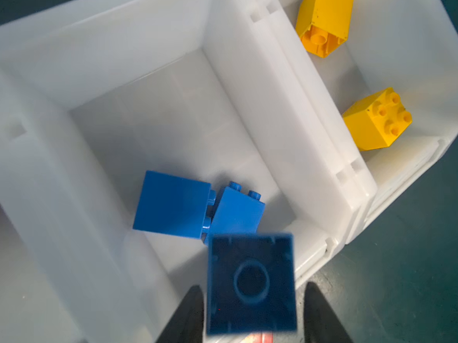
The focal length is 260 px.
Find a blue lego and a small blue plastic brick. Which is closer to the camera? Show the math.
Blue lego: pixel (238, 215), depth ≈ 17.2 cm
Small blue plastic brick: pixel (176, 200), depth ≈ 15.1 cm
Comparison: 15.1 < 17.2
Answer: small blue plastic brick
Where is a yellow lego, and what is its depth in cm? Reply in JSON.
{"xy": [323, 20], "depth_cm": 19.3}
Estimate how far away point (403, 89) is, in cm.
21.0
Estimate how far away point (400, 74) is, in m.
0.20
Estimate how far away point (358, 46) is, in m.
0.23
